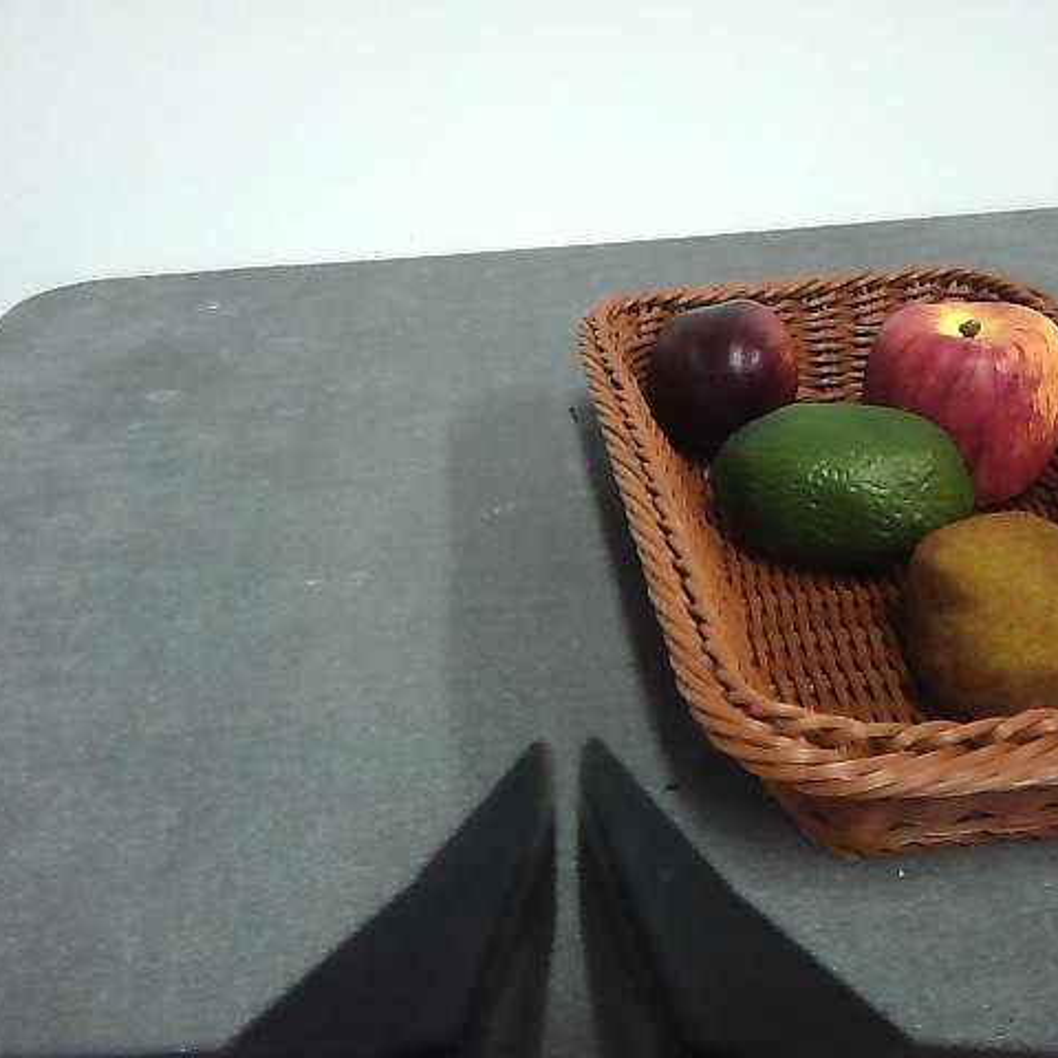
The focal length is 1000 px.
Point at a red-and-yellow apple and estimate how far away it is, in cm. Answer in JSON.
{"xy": [975, 364], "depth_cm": 34.0}
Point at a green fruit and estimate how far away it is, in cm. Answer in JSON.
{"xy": [818, 483], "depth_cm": 31.8}
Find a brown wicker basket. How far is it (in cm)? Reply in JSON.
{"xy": [787, 660], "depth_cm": 30.6}
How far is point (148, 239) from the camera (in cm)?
67.5
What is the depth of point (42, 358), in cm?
57.1
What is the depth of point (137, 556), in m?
0.389
